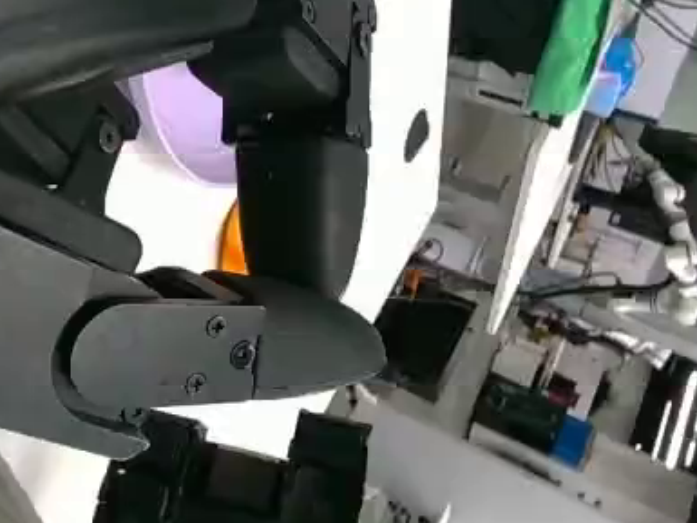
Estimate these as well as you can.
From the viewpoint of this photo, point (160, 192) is 36 centimetres away.
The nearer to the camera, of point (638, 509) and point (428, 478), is point (428, 478).
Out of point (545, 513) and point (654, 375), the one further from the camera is point (654, 375).
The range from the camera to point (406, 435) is 312 centimetres.
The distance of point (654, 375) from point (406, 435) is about 225 centimetres.
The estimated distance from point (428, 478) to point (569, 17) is 241 centimetres.
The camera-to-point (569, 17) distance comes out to 97 centimetres.
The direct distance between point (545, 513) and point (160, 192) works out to 284 centimetres.
